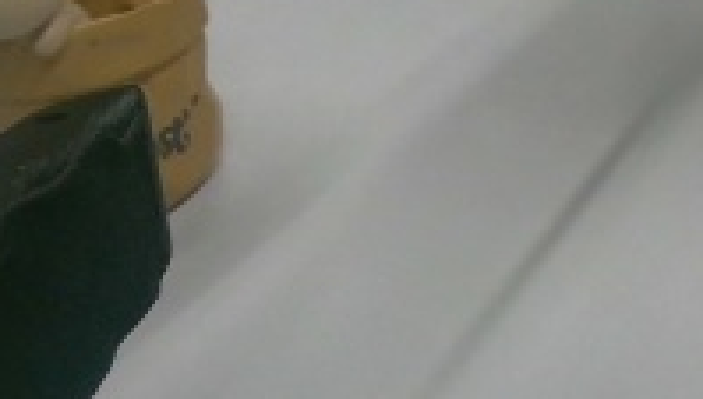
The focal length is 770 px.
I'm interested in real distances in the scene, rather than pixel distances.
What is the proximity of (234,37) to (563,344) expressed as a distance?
0.673ft

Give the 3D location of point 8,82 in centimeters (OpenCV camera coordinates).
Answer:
(-8.6, -3.0, 21.0)

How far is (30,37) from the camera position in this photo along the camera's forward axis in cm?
20.0

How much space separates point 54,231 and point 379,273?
0.180m

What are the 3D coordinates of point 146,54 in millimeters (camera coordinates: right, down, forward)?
(-56, -41, 224)

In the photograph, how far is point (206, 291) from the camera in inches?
9.62

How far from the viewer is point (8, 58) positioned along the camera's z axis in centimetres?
20.5

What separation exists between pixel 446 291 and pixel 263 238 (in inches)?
2.48

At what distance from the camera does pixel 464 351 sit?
22.7cm

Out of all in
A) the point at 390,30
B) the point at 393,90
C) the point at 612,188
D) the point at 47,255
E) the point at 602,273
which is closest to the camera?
the point at 47,255

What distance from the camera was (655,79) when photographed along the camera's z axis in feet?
1.088

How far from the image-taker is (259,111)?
12.23 inches

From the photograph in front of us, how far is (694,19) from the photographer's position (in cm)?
37.2

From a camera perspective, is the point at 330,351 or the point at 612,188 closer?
the point at 330,351

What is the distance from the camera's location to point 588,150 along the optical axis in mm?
295

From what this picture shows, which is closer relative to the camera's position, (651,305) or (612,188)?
(651,305)

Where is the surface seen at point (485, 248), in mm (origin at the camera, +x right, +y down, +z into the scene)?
(46, 17, 256)

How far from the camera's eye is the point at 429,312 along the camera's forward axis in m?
0.237

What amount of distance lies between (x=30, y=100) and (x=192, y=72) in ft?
0.159

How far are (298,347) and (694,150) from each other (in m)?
0.178

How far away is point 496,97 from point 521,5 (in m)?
0.086

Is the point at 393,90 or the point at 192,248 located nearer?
the point at 192,248

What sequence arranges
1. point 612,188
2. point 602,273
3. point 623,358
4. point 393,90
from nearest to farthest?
point 623,358 → point 602,273 → point 612,188 → point 393,90
